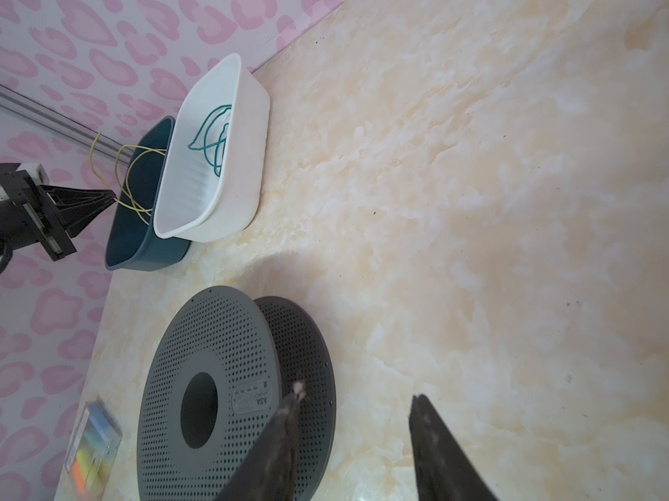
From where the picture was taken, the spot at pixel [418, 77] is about 27.9 cm away.
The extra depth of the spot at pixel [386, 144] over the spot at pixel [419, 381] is 7.7 cm.
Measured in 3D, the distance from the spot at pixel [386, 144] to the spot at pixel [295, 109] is 17.4 cm.
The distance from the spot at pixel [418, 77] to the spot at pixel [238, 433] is 33.5 cm.
